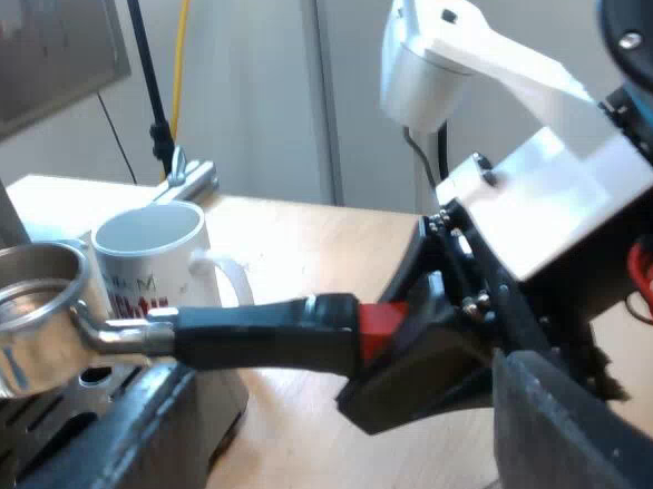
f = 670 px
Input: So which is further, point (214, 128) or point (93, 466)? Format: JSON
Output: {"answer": "point (214, 128)"}
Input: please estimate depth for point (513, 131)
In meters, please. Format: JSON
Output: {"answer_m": 1.27}
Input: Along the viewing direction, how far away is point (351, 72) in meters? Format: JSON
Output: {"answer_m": 1.26}
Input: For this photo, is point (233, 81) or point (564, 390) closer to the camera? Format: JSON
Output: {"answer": "point (564, 390)"}
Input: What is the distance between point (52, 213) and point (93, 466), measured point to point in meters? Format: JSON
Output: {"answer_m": 0.71}
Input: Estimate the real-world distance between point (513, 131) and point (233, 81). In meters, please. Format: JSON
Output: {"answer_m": 0.54}
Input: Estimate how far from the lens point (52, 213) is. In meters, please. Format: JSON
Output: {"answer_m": 0.74}
